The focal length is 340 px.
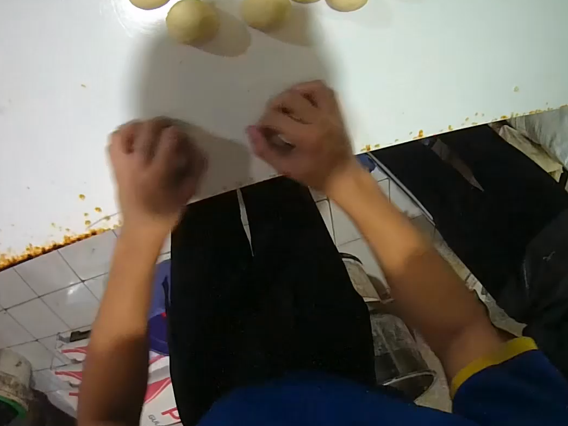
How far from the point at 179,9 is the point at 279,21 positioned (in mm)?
98

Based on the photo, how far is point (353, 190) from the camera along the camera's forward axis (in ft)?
1.26

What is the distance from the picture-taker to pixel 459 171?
1.00 meters

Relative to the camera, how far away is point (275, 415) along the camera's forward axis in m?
0.26

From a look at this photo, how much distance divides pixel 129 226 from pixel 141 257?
0.04m

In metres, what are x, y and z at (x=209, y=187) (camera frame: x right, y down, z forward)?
(-0.087, -0.031, 0.393)

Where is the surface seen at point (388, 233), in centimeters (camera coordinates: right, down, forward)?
(12.2, 2.3, 38.3)

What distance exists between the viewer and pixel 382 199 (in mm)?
391

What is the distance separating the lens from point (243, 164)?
1.325 ft

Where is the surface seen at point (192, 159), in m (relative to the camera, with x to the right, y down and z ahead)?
(-0.099, -0.059, 0.355)

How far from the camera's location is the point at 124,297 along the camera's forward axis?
1.103 feet

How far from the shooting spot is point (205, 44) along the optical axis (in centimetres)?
30.0

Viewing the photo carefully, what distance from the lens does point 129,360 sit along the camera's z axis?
324 mm

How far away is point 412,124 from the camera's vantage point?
0.44m
